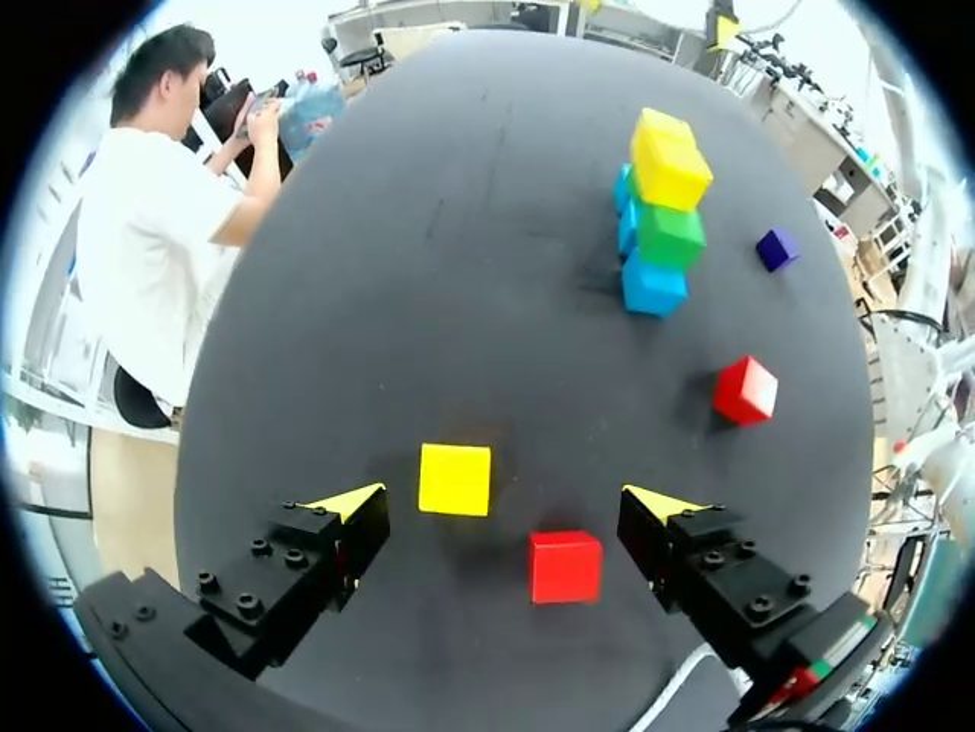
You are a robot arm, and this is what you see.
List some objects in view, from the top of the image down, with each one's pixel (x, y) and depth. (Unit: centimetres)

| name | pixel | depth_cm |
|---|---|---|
| yellow cube | [651, 124] | 12.7 |
| yellow cube | [672, 173] | 12.0 |
| blue cube | [622, 186] | 20.0 |
| blue cube | [628, 223] | 18.3 |
| green cube | [666, 237] | 14.1 |
| blue cube | [648, 288] | 16.5 |
| red cube | [747, 391] | 14.6 |
| yellow cube | [454, 479] | 13.4 |
| red cube | [565, 566] | 12.4 |

